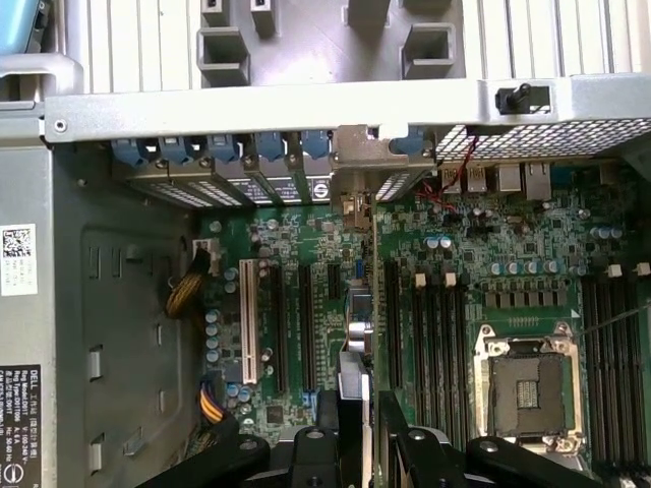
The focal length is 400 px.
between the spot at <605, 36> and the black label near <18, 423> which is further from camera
the spot at <605, 36>
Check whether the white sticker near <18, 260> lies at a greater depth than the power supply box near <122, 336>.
no
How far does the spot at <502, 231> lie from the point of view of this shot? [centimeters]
29.2 cm
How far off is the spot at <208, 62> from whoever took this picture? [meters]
0.286 m
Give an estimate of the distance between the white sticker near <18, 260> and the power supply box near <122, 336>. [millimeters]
63 mm
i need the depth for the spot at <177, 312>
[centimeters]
23.1 cm
